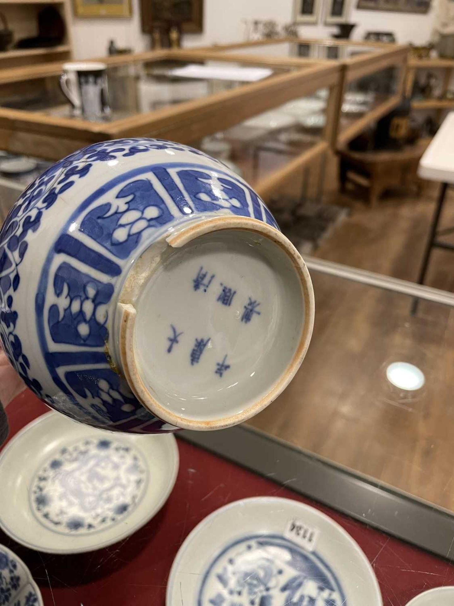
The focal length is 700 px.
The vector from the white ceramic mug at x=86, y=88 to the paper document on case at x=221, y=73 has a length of 0.45 m.
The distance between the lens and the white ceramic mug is 1.35 m.
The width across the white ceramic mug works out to 0.08 m.
